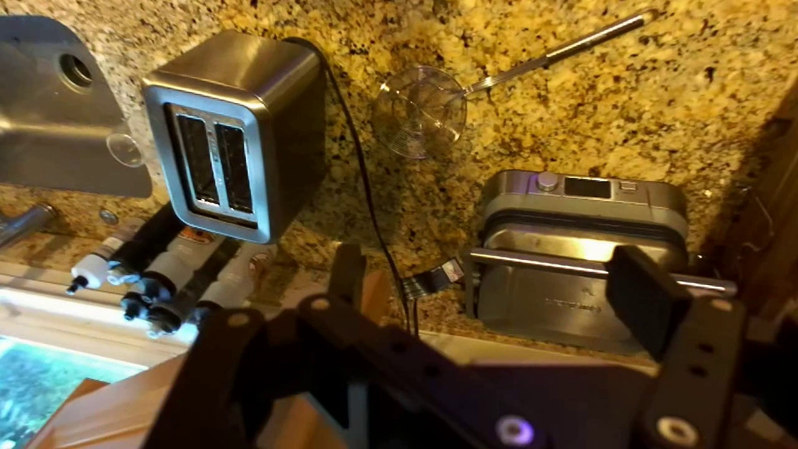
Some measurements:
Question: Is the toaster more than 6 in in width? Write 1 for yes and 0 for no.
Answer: 1

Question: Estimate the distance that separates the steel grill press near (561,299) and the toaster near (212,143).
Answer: About 21.9 in.

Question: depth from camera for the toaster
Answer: About 24.9 in.

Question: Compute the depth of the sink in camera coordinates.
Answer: About 45.4 in.

